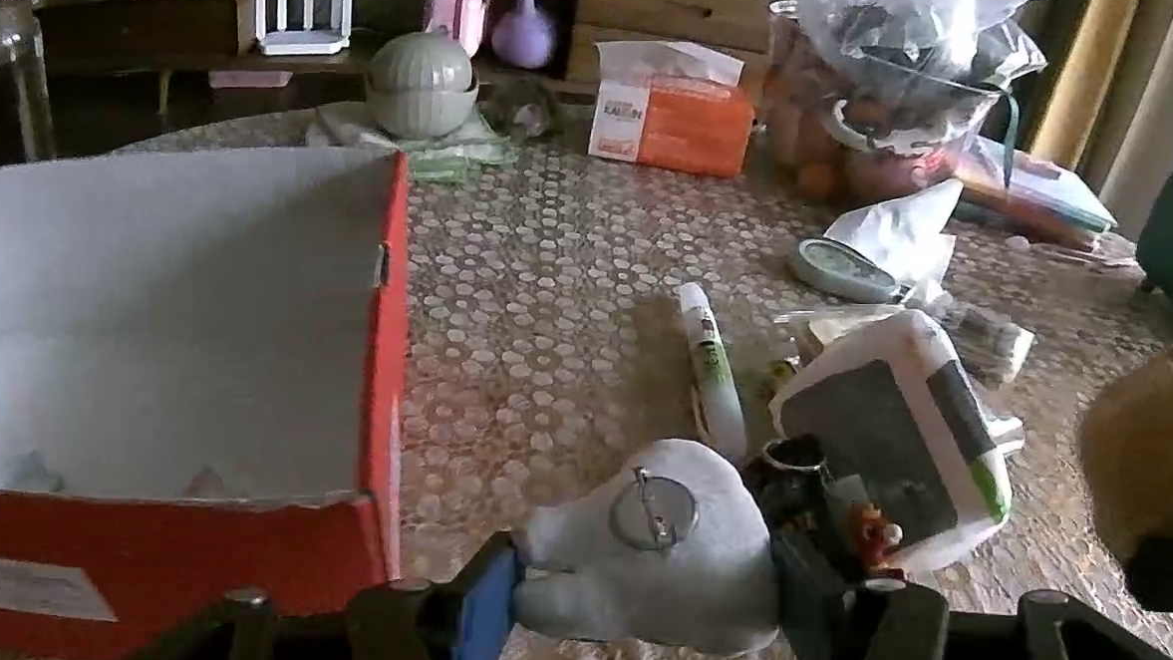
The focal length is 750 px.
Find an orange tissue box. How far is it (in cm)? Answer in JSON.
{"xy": [671, 121], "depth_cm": 57.8}
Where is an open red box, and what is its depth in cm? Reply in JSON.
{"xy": [128, 564], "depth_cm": 17.0}
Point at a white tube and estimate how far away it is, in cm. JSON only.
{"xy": [716, 365], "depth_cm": 38.9}
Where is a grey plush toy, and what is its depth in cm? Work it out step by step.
Pixel: (656, 554)
Endpoints: (518, 547), (770, 547)
Size in pixels = 770 - 518 = 252 px
Physical size ≈ 5.0 cm
Distance = focal length × physical size / size in pixels = 750 × 5.0 / 252 = 14.9 cm
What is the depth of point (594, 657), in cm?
26.5
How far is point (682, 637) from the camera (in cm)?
13.9
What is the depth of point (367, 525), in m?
0.181
